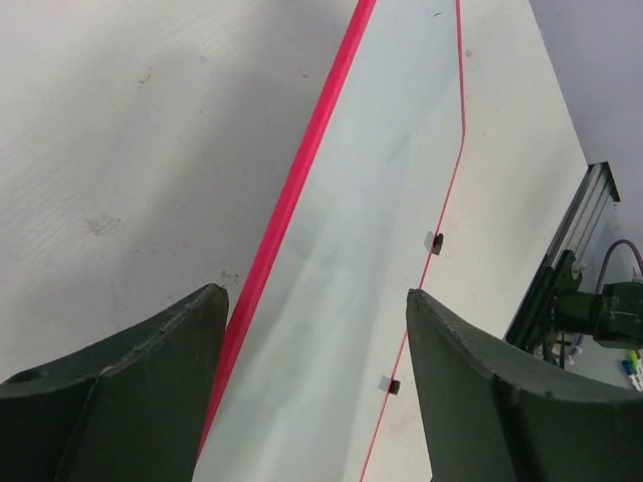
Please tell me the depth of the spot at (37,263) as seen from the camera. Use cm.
26.2

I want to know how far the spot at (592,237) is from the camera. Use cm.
74.6

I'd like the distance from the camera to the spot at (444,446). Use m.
0.096

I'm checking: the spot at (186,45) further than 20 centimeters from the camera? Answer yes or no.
Yes

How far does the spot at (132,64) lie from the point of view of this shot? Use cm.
29.3

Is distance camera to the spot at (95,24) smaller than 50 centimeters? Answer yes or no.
Yes

